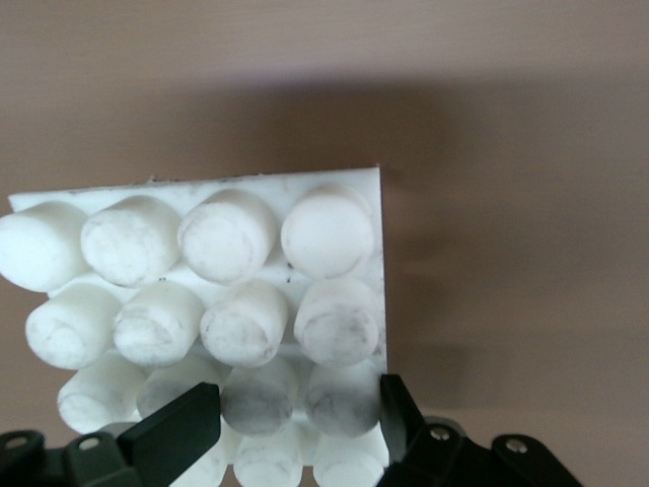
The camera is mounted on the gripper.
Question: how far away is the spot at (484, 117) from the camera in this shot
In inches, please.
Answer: roughly 4.8 in

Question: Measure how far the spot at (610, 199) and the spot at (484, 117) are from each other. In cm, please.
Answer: roughly 5.0 cm

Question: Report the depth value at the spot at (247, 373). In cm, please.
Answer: roughly 13.7 cm

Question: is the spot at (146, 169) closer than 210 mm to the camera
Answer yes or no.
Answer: yes

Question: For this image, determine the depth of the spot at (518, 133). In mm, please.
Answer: roughly 122 mm

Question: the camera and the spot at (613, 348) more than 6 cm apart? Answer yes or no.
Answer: yes

